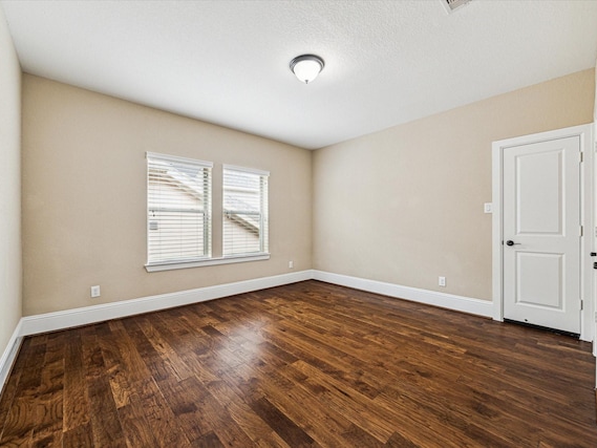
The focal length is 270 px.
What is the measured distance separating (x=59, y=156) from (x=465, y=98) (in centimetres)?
469

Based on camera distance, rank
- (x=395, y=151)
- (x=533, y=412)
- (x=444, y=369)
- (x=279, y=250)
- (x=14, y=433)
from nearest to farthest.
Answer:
(x=14, y=433), (x=533, y=412), (x=444, y=369), (x=395, y=151), (x=279, y=250)

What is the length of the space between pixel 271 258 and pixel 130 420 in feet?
11.2

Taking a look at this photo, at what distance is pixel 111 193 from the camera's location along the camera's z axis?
3.13 metres

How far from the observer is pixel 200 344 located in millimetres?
2514

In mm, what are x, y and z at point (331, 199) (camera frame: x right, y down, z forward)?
(610, -465, 5211)

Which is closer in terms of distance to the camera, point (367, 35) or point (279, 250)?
point (367, 35)

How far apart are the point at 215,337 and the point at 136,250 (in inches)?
62.7

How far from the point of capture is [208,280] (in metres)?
3.98

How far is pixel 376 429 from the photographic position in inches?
58.9

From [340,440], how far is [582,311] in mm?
2909

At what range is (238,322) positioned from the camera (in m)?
3.08

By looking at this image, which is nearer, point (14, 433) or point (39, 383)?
point (14, 433)

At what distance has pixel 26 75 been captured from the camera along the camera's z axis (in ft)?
8.61

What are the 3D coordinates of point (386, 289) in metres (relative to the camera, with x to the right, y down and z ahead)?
(1.38, 1.03, 4.33)

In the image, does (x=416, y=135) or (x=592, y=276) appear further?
(x=416, y=135)

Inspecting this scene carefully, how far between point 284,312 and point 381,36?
3.07 m

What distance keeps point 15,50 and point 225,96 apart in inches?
73.1

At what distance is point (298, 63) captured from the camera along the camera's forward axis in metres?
2.49

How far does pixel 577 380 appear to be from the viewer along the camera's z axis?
80.1 inches

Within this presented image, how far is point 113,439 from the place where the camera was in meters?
1.38

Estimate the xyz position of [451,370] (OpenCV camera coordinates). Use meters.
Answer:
(1.17, 1.13, 2.12)

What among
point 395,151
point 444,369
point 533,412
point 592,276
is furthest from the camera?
point 395,151
